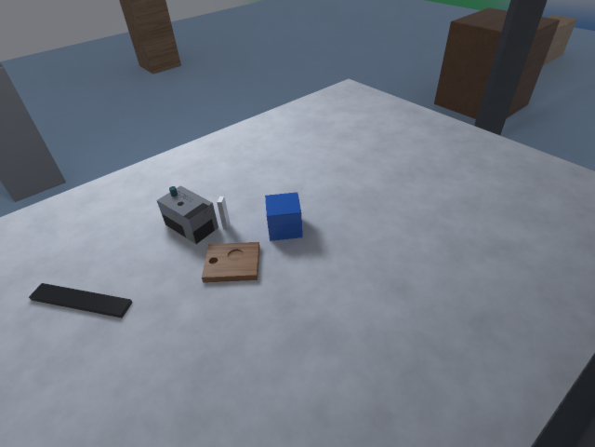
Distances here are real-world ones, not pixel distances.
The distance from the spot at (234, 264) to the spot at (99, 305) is 0.215 m.
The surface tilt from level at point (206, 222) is 90°.
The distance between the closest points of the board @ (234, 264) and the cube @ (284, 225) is 0.021 m.
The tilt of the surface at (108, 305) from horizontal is 0°.
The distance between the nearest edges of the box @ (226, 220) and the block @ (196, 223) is 0.010 m.
